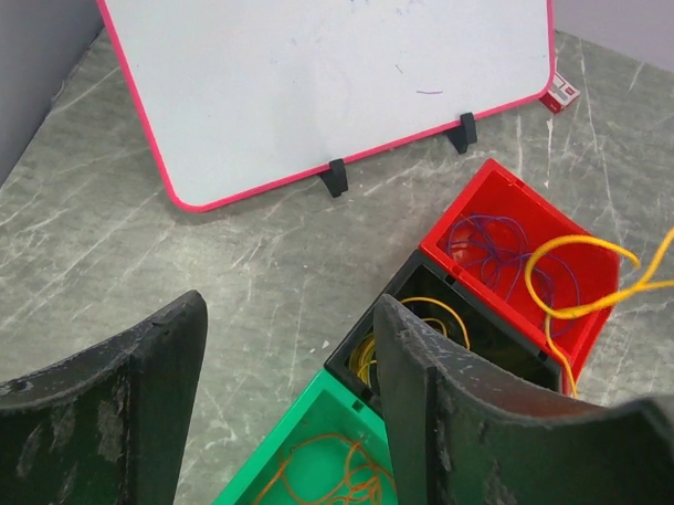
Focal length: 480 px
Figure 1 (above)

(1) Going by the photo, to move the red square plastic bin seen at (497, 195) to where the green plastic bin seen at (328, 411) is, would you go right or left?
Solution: Left.
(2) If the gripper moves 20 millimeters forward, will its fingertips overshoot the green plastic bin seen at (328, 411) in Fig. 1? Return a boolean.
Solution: False
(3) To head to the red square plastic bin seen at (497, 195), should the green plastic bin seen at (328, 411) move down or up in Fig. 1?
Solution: Up.
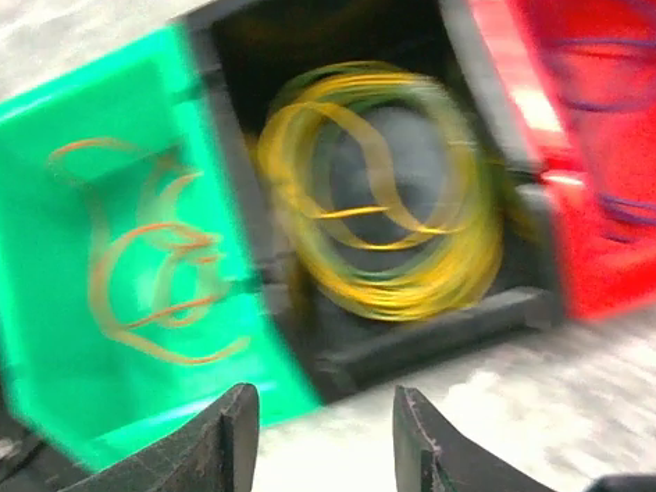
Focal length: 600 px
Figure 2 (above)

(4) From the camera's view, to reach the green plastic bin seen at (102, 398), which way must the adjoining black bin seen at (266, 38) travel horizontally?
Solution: Left.
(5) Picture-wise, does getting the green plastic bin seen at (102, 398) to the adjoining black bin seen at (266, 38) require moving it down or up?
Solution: Up.
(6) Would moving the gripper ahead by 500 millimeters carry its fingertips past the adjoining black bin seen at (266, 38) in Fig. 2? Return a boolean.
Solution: True
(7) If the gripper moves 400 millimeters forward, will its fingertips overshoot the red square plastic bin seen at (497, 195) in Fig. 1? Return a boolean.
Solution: True
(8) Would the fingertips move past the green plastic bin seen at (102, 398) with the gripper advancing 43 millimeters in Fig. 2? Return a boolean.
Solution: False
